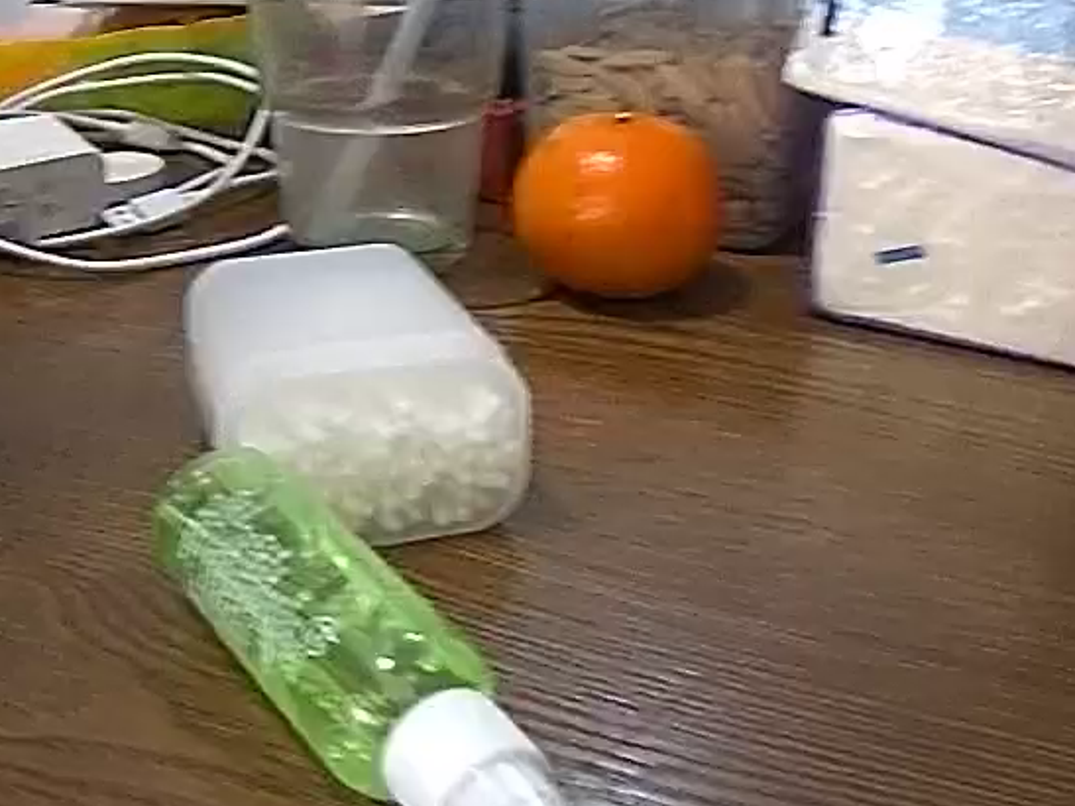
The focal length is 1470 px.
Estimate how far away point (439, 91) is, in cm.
44.0
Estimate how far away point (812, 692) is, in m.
0.279
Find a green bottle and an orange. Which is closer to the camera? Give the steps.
Green bottle: at (382, 687), depth ≈ 23.3 cm
Orange: at (610, 207), depth ≈ 42.7 cm
Depths: 23.3 < 42.7
Closer to the camera: green bottle
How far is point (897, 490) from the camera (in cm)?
35.1
